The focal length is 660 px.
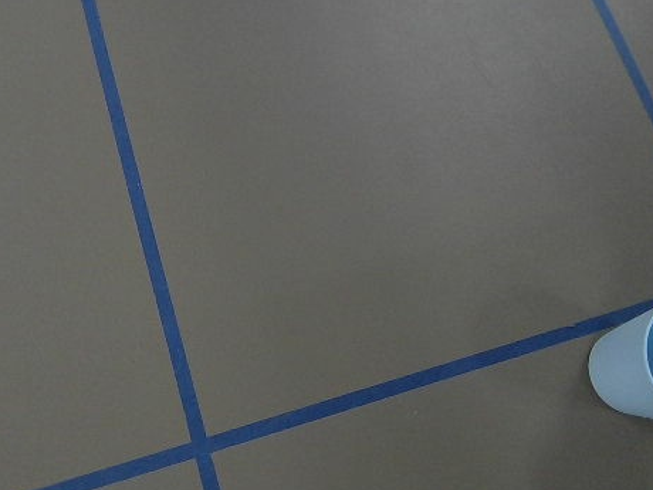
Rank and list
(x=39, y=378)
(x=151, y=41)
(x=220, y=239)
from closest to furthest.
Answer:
(x=39, y=378)
(x=220, y=239)
(x=151, y=41)

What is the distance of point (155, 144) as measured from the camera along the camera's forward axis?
0.47m

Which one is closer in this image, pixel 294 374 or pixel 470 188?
pixel 294 374

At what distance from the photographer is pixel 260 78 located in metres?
0.50

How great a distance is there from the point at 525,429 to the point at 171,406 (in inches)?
9.46

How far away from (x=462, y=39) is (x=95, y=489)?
16.75 inches

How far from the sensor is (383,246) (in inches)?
18.83

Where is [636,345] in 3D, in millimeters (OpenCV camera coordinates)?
(186, 61, 411)

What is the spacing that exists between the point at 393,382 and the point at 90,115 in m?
0.29

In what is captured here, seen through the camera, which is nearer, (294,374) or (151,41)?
(294,374)

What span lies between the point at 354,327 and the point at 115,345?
0.16 metres

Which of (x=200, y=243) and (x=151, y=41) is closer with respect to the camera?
(x=200, y=243)

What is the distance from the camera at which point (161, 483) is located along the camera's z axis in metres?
0.41

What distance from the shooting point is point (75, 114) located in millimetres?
470

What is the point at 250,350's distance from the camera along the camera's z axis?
445 millimetres

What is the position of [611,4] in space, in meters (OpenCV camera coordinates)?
(0.236, -0.200, 0.561)

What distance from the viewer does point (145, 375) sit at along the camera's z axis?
430 mm

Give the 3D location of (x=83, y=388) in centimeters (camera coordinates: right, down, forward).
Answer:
(-15.9, 9.4, 42.2)

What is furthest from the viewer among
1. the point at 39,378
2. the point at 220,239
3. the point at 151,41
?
the point at 151,41

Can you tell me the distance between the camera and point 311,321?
0.46m

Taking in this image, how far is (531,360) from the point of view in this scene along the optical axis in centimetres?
47.4

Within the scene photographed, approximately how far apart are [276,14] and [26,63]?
0.19 metres

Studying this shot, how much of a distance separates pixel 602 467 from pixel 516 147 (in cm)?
23.6
